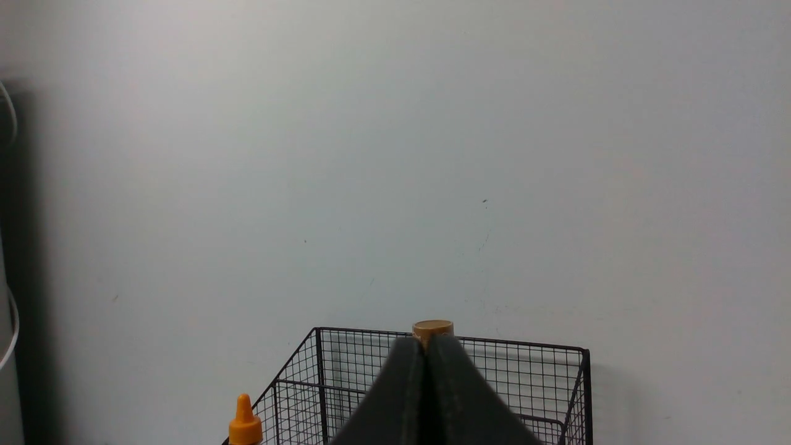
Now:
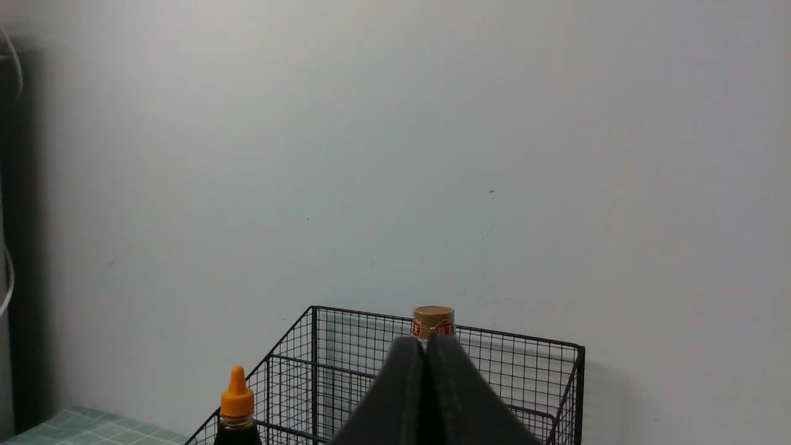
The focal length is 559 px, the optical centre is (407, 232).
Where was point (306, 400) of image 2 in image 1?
[316, 424]
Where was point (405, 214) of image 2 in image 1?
[401, 229]
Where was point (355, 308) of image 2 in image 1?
[357, 326]
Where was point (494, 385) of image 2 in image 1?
[501, 394]
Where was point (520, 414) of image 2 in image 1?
[529, 422]
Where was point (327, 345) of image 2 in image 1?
[332, 366]
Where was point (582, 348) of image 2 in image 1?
[586, 351]
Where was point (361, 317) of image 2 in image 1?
[364, 336]
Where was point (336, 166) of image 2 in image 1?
[330, 187]
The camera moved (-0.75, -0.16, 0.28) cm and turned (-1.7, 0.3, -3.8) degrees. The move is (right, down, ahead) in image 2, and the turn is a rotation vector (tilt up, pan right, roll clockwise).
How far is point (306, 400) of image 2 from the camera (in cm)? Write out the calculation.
Match in image 1: (316, 424)
Lens distortion: small
With the camera's turn undone = (316, 424) rotated by (1.7, -0.3, 3.8) degrees = (302, 399)
Parallax in x = 302 - 306 = -4 px, too small to triangulate
Depth by eye ≈ 80.0 cm
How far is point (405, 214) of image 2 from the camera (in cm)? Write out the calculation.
Match in image 1: (401, 229)
Lens distortion: small
With the camera's turn undone = (401, 229) rotated by (1.7, -0.3, 3.8) degrees = (399, 212)
Parallax in x = 399 - 405 = -6 px, too small to triangulate
Depth by eye ≈ 68.1 cm
